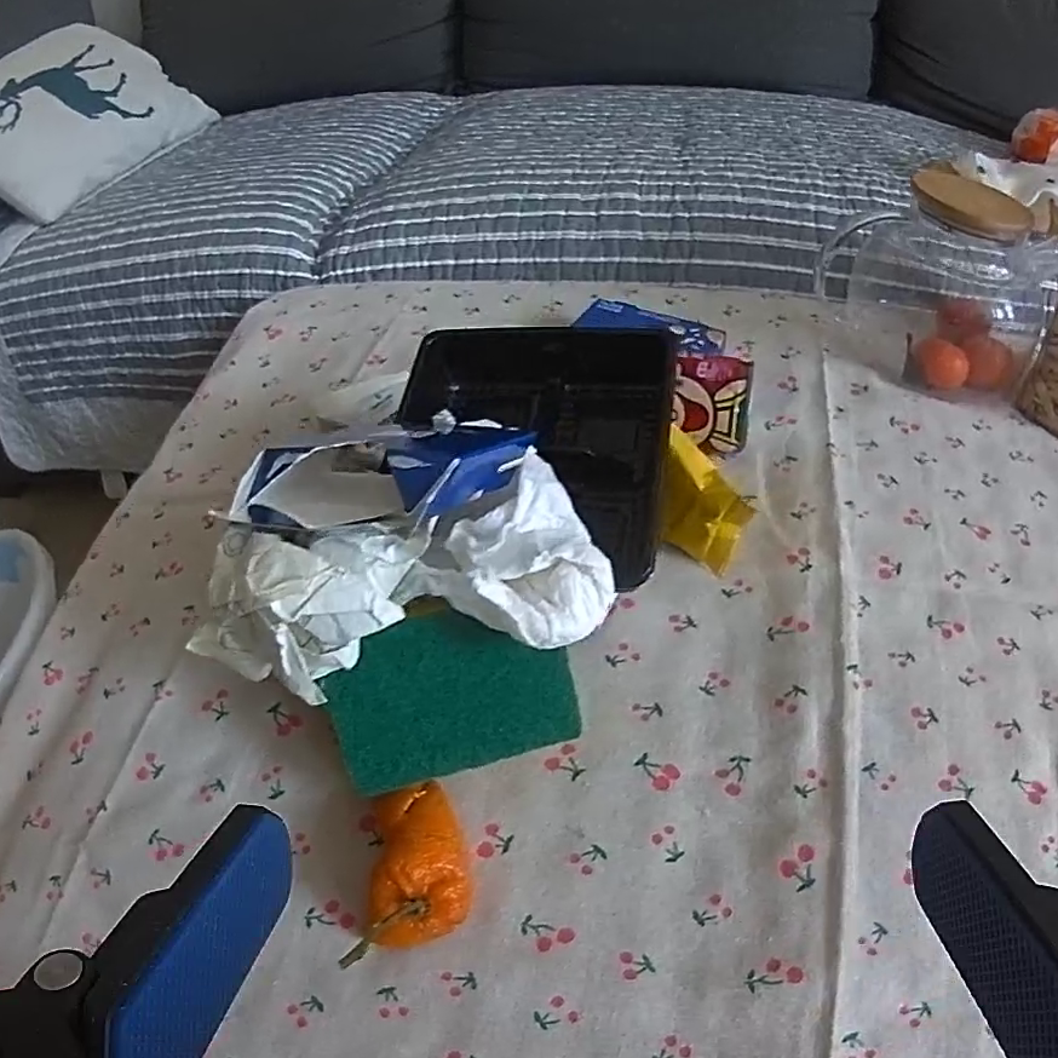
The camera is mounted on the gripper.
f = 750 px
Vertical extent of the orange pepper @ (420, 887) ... 21 mm.
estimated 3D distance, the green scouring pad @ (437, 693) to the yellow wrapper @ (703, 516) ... 141 mm.
